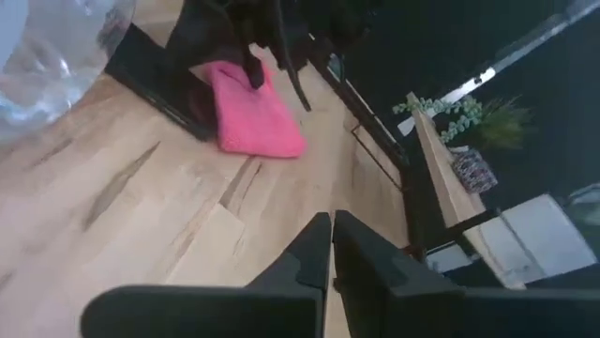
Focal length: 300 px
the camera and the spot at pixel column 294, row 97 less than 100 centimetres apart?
yes

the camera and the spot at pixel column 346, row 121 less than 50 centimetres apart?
no

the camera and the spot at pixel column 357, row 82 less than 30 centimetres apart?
no

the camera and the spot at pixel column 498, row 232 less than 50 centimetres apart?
yes

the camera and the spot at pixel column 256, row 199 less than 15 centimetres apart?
no

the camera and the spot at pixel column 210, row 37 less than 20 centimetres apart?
no

